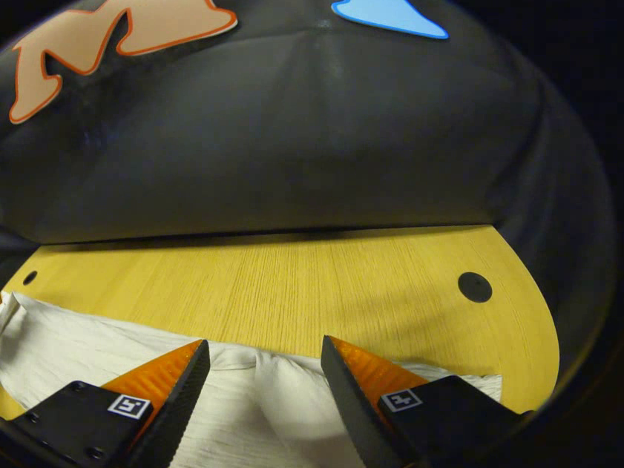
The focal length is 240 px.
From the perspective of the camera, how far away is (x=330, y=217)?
34.4 cm

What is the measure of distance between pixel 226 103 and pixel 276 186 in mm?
135

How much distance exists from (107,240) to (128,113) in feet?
1.082

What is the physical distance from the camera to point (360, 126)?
0.257 metres

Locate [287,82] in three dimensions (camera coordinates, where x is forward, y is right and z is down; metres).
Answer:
(0.217, -0.016, -0.192)

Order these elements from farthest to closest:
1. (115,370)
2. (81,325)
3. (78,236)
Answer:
(78,236) → (81,325) → (115,370)

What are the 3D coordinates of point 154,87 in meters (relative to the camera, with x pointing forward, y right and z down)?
(0.187, -0.172, -0.208)

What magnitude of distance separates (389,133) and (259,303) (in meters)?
0.285

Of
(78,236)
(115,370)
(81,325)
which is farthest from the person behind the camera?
(78,236)

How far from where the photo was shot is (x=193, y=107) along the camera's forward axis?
0.217 m

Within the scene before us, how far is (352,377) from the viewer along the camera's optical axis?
0.304 feet

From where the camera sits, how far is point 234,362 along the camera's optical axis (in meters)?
0.194

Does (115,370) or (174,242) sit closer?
(115,370)

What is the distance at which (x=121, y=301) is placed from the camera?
24.9 centimetres

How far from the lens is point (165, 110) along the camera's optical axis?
0.211 meters

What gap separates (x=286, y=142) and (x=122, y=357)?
1.137 ft

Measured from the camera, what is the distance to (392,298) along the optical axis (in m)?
0.268

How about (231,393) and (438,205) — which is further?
(438,205)

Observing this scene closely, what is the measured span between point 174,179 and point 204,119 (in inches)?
4.02

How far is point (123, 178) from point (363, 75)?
0.355 metres

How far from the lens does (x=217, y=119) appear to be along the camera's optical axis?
23.3 cm

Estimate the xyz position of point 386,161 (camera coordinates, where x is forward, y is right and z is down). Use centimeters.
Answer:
(28.9, 10.0, -10.6)

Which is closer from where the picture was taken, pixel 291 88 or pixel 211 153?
pixel 291 88
